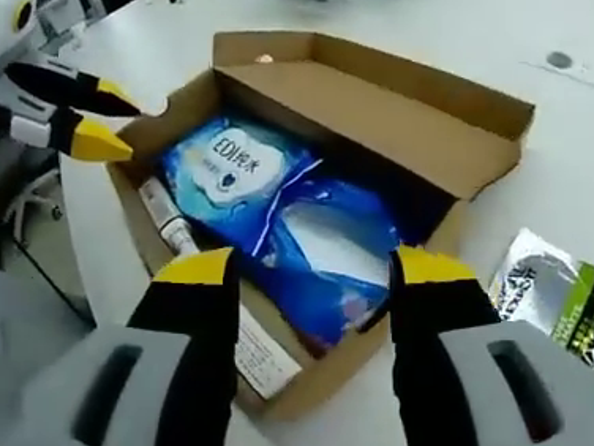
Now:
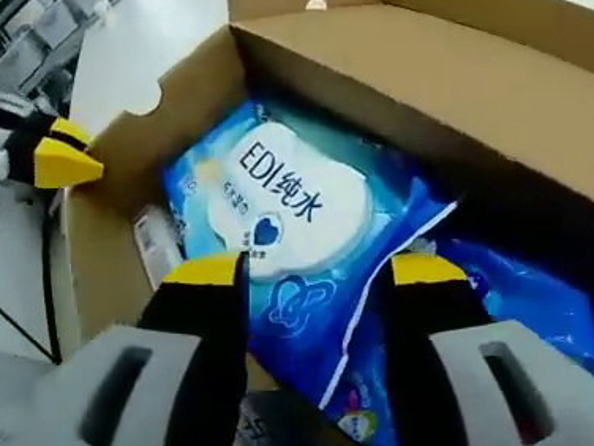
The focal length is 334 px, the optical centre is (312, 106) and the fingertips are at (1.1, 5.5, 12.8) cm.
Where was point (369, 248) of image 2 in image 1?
[280, 182]
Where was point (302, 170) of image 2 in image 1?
[250, 150]
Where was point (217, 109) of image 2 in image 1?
[199, 118]
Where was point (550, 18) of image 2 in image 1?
[413, 76]
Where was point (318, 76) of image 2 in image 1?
[266, 104]
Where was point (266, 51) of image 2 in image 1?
[235, 86]
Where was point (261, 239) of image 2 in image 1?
[226, 184]
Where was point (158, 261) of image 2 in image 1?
[157, 206]
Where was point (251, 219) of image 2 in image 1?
[220, 175]
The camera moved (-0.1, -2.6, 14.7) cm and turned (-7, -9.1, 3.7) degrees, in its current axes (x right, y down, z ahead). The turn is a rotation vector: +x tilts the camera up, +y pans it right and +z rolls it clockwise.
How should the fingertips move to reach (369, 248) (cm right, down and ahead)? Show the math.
Same point in image 1: (280, 182)
Lens distortion: small
With the camera's turn undone = (280, 182) rotated by (7, 9.1, -3.7) degrees = (337, 140)
Shift in y = 140 − 248 = -108 px
Pixels from centre = 140 − 106 = 34 px
Depth = (focal length × move down − pixels from centre × move ahead) / shift = (334 × (-2.6) − 34 × 14.7) / (-108) = (-868.4 − 499.8) / (-108) = -1368.2 / (-108) = 12.7 cm
Right of the camera ≈ 2.4 cm
Down from the camera ≈ 5.8 cm
Offset = (right, down, depth) − fingertips = (2.4, 5.8, 12.7) − (1.1, 5.5, 12.8) = (1.3, 0.3, -0.1) cm
Would closing now pinch that exact spot? yes
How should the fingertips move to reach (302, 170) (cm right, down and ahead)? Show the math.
Same point in image 1: (250, 150)
Lens distortion: small
With the camera's turn undone = (250, 150) rotated by (7, 9.1, -3.7) degrees = (306, 111)
Shift in y = 111 − 170 = -59 px
Pixels from centre = 111 − 106 = 5 px
Depth = (focal length × move down − pixels from centre × move ahead) / shift = (334 × (-2.6) − 5 × 14.7) / (-59) = (-868.4 − 73.5) / (-59) = -941.9 / (-59) = 16.0 cm
Right of the camera = (x − centre x) × depth / focal length = (302 − 312) × 16.0 / 334 = -0.5 cm
Down from the camera = (y − centre y) × depth / focal length = (170 − 106) × 16.0 / 334 = 3.1 cm
Offset = (right, down, depth) − fingertips = (-0.5, 3.1, 16.0) − (1.1, 5.5, 12.8) = (-1.6, -2.4, 3.2) cm
Would closing now pinch that exact spot? no
